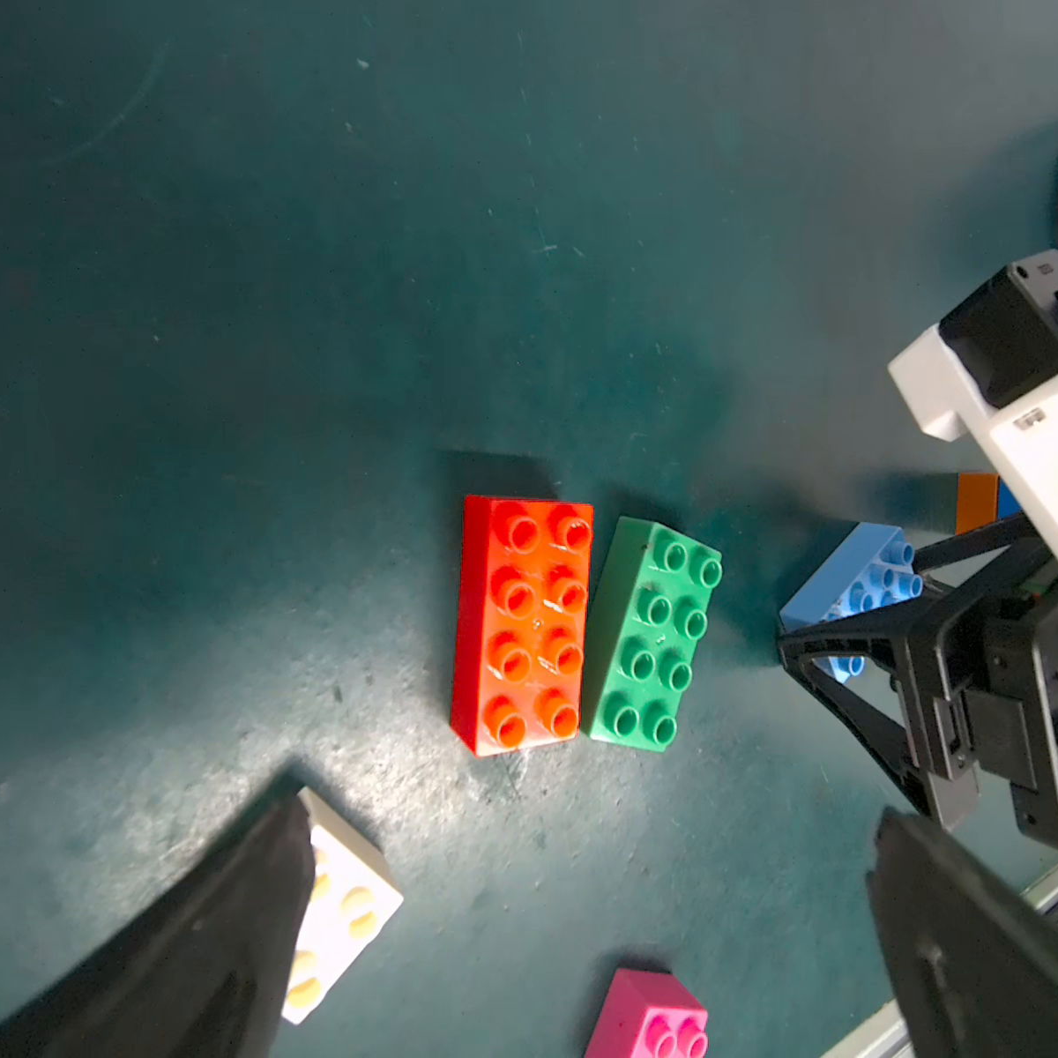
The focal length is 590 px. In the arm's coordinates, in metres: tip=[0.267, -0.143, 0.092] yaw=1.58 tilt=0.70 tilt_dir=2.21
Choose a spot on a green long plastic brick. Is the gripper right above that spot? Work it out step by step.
Green long plastic brick: at (658, 582)
Going straight down, the gripper lands at: (428, 689)
Error right in the picture ≈ 0.065 m
Error up in the picture ≈ 0.023 m
Picture right, in the arm's axes = (cos(yaw), sin(yaw)) = (cos(1.58), sin(1.58)) = (-0.009, 1.000)
Picture up, in the arm's axes = (-sin(yaw), cos(yaw)) = (-1.000, -0.009)
Move = error right * picture right + error up * picture up = 0.065 * (-0.009, 1.000) + 0.023 * (-1.000, -0.009) = (-0.024, 0.065) m
Target = tip + move = (0.267, -0.143) + (-0.024, 0.065) = (0.243, -0.078) m
Distance to move = sqrt((-0.024)^2 + 0.065^2) = 0.069 m
Lined up (within 0.02 m)? 0.069 >= 0.02, so no
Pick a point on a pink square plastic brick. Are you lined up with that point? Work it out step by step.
Pink square plastic brick: at (651, 1023)
Going straight down, the gripper lands at: (428, 689)
Error right in the picture ≈ 0.064 m
Error up in the picture ≈ -0.114 m
Picture right, in the arm's axes = (cos(yaw), sin(yaw)) = (cos(1.58), sin(1.58)) = (-0.009, 1.000)
Picture up, in the arm's axes = (-sin(yaw), cos(yaw)) = (-1.000, -0.009)
Move = error right * picture right + error up * picture up = 0.064 * (-0.009, 1.000) + (-0.114) * (-1.000, -0.009) = (0.113, 0.065) m
Target = tip + move = (0.267, -0.143) + (0.113, 0.065) = (0.380, -0.078) m
Distance to move = sqrt(0.113^2 + 0.065^2) = 0.130 m
Lined up (within 0.02 m)? 0.130 >= 0.02, so no
